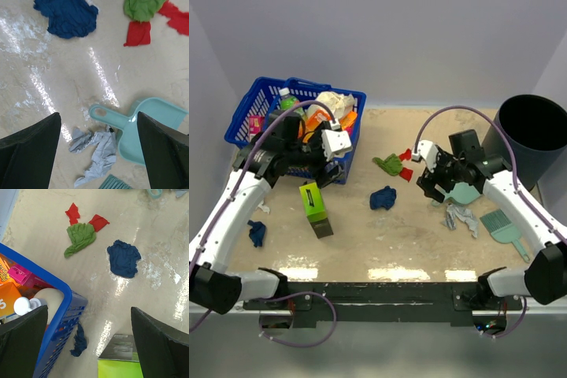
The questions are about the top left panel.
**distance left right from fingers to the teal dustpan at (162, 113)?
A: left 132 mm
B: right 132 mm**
B

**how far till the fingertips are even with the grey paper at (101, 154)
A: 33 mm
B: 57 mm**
A

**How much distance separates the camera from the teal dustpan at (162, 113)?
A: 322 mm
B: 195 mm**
A

